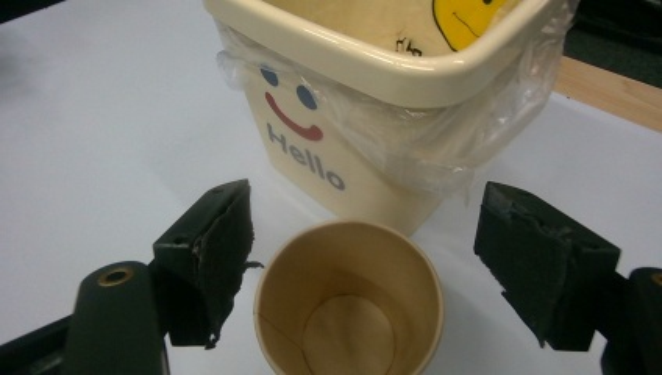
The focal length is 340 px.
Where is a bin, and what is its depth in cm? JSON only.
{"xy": [387, 111], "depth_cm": 13.1}
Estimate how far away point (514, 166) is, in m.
0.270
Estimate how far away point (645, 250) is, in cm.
22.5
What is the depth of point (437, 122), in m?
0.131
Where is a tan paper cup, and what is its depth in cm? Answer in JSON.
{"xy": [350, 302], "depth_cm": 21.1}
